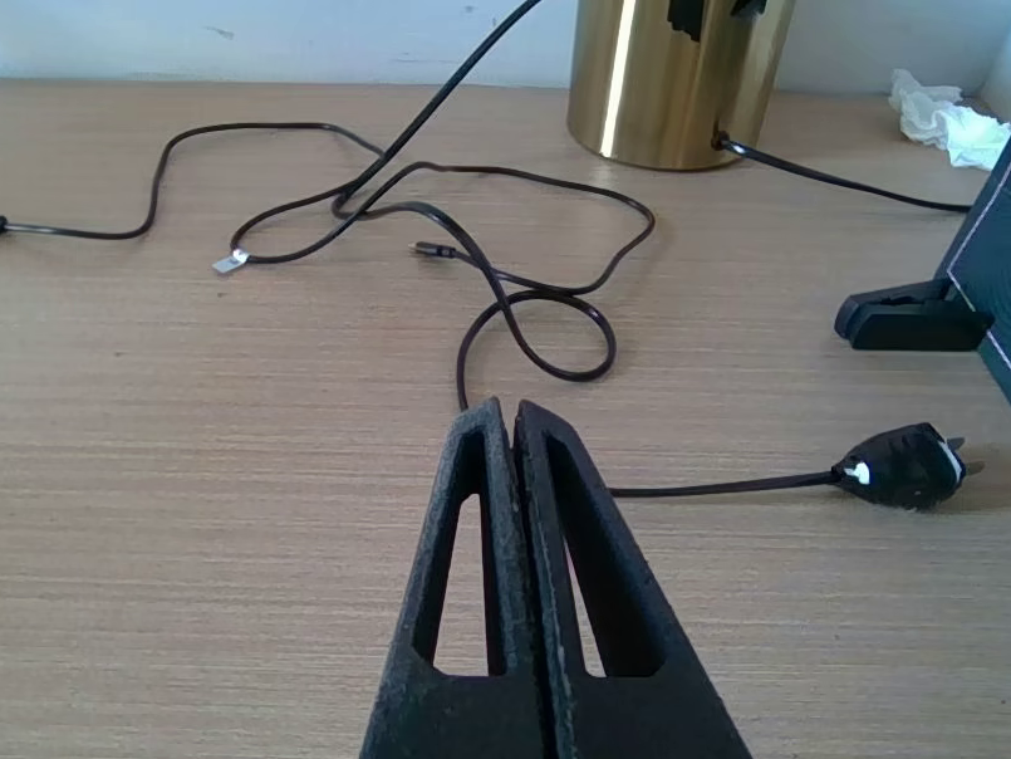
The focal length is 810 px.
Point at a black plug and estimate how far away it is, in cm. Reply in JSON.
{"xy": [904, 473], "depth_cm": 31.0}
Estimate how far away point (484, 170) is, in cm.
48.7
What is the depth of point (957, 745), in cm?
25.3
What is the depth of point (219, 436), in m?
0.338
